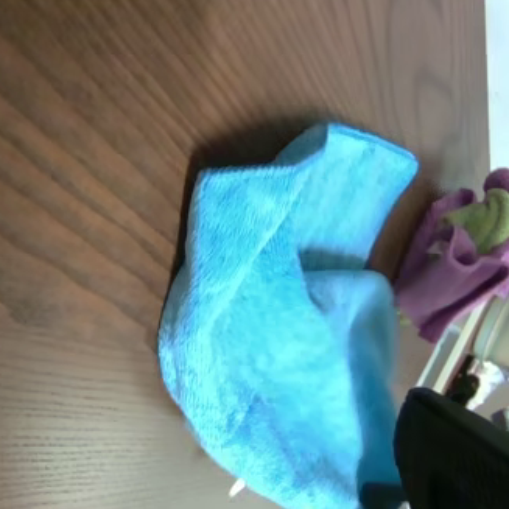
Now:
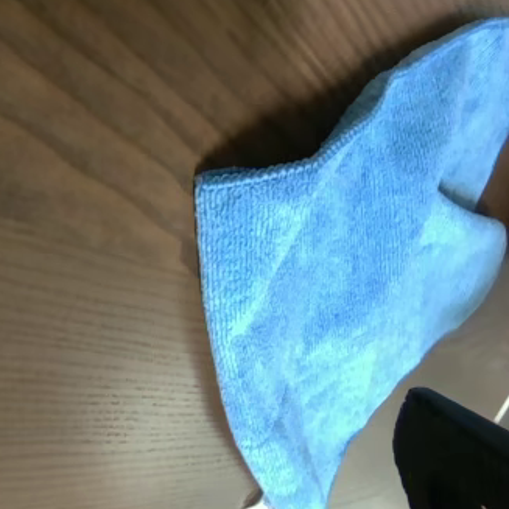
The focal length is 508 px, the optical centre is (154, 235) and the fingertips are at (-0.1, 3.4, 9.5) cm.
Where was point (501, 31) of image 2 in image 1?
[374, 146]
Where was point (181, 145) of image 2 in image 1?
[151, 261]
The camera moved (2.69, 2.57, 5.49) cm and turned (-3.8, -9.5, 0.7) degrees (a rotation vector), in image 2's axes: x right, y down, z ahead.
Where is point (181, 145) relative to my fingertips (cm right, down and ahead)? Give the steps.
Match in image 1: (151, 261)
Lens distortion: small
With the camera's turn undone = (151, 261) rotated by (3.8, 9.5, -0.7) degrees = (236, 227)
Shift in y = 227 - 145 = 82 px
Pixels from centre = 227 - 235 = -8 px
Depth = (focal length * move down - pixels from centre * move ahead) / shift = (508 * 2.57 - (-8) * 5.49) / 82 = (1305.56 - (-43.92)) / 82 = 1349.48 / 82 = 16.5 cm
Right of the camera = (x - centre x) * depth / focal length = (181 - 154) * 16.5 / 508 = 0.9 cm
Down from the camera = (y - centre y) * depth / focal length = (145 - 235) * 16.5 / 508 = -2.9 cm
From the fingertips = (right, down, depth) - fingertips = (0.9, -2.9, 16.5) - (-0.1, 3.4, 9.5) = (1.0, -6.3, 7.0) cm
Between the fingers? no
